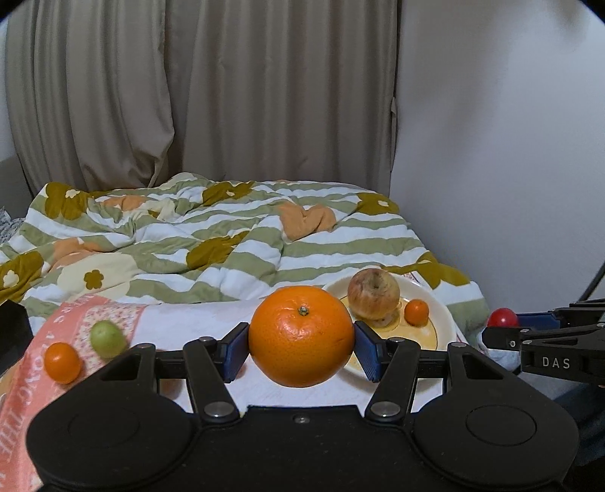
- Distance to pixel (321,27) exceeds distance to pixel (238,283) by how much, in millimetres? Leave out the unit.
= 296
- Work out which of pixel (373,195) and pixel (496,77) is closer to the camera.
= pixel (496,77)
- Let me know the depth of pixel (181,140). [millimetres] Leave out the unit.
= 1226
